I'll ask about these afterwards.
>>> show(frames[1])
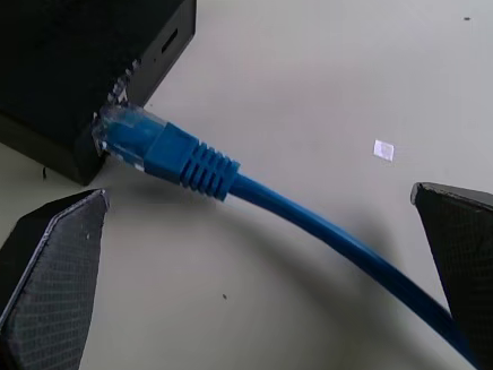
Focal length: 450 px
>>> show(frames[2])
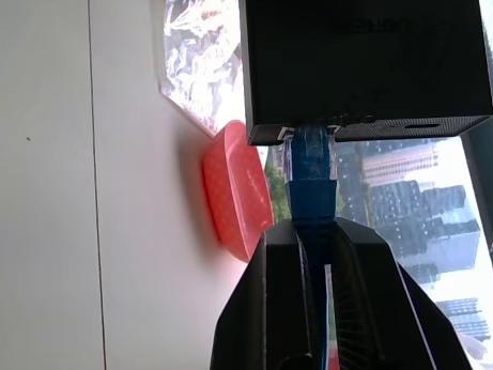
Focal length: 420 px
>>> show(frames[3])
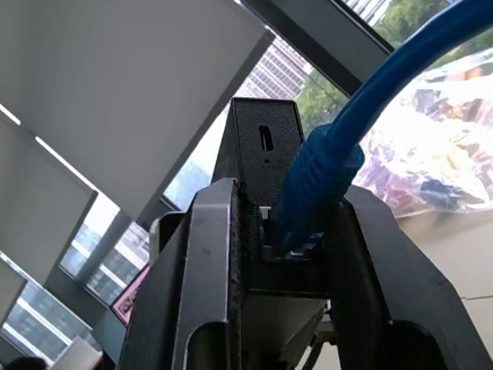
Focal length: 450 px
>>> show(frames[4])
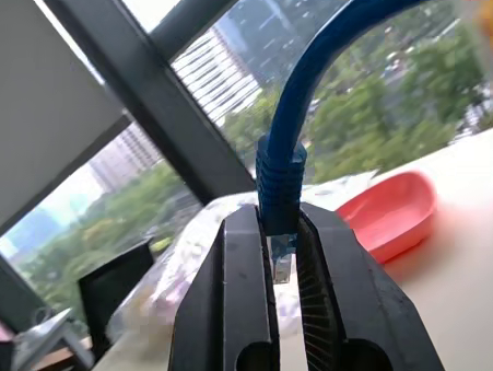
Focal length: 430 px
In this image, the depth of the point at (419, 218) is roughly 458 mm.
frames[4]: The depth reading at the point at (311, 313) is 77 mm.
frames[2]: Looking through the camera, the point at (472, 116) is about 89 mm away.
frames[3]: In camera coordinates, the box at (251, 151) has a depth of 110 mm.
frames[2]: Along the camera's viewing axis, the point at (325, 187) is 91 mm out.
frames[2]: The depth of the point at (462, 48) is 90 mm.
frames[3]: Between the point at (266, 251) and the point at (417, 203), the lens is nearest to the point at (266, 251).
